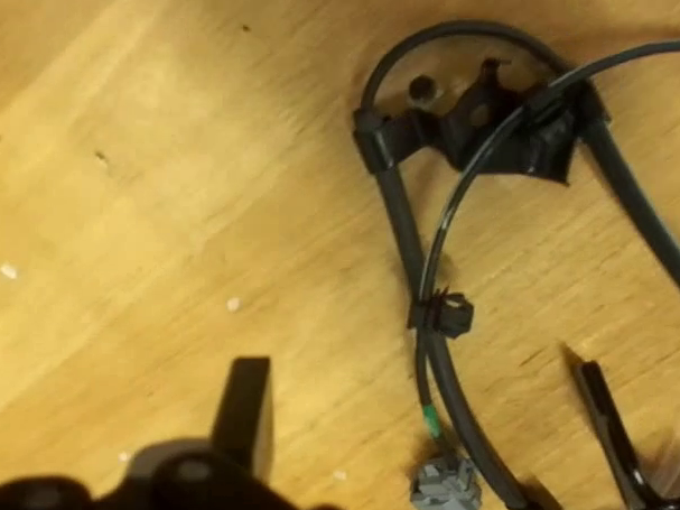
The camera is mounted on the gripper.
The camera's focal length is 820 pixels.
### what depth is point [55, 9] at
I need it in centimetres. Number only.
26.7

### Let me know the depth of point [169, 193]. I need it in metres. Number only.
0.289

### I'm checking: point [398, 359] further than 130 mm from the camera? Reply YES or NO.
YES

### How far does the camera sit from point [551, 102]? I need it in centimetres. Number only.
27.1

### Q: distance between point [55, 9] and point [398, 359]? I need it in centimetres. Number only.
16.8

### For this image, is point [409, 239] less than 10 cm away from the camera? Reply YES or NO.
NO

